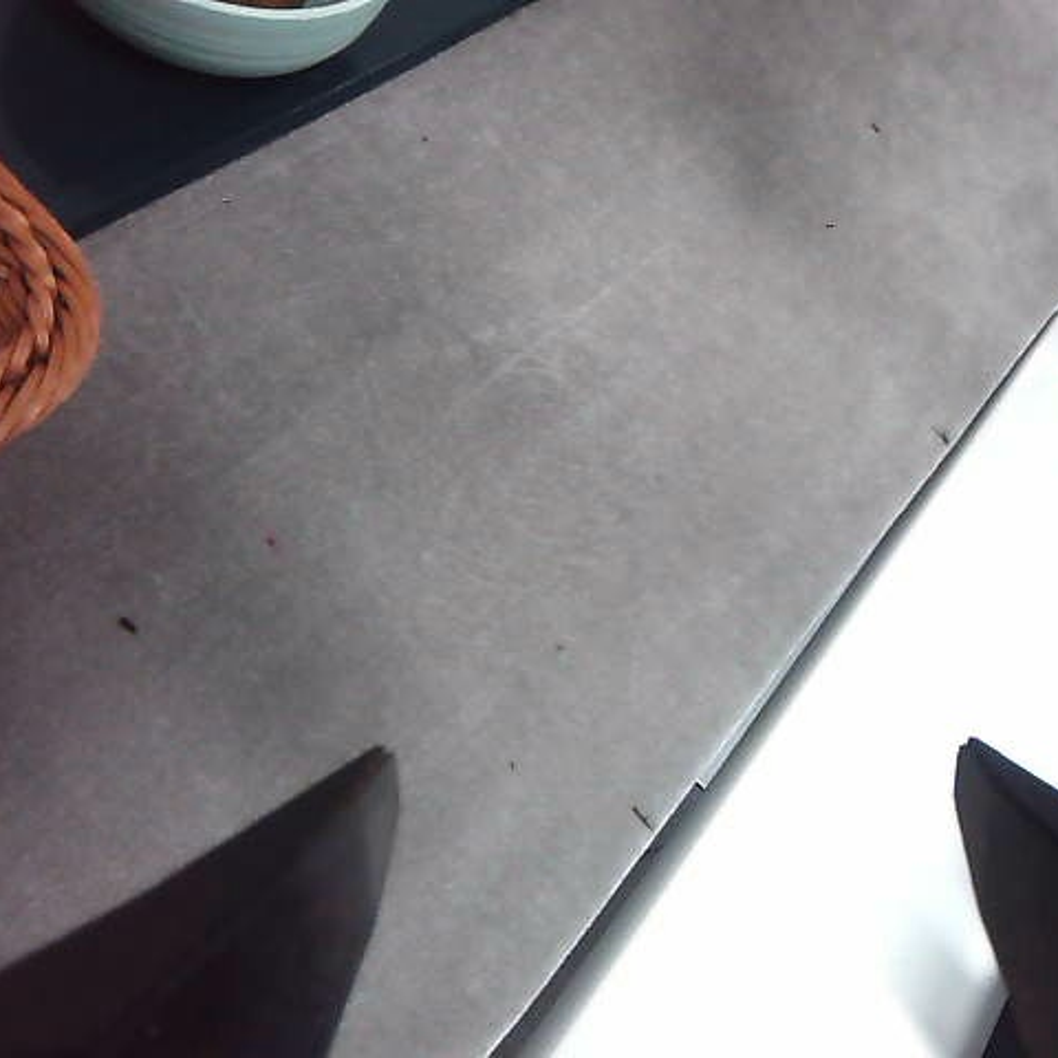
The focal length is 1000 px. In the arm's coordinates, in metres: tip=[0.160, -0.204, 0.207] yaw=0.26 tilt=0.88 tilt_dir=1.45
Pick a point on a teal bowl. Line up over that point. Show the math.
Teal bowl: at (219, 38)
Spot straight below the gripper: (407, 898)
Gap right in the image ≈ -0.090 m
Gap up in the image ≈ 0.227 m
Image right, in the arm's axes = (cos(yaw), sin(yaw)) = (cos(0.26), sin(0.26)) = (0.966, 0.257)
Image up, in the arm's axes = (-sin(yaw), cos(yaw)) = (-0.257, 0.966)
Move = gap right × image right + gap up × image up = -0.090 × (0.966, 0.257) + 0.227 × (-0.257, 0.966) = (-0.145, 0.196) m
New position = tip + move = (0.160, -0.204) + (-0.145, 0.196) = (0.015, -0.008) m
Distance to move = √((-0.145)² + 0.196²) = 0.244 m
Already lined up (within 0.02 m)? 0.244 ≥ 0.02, so no
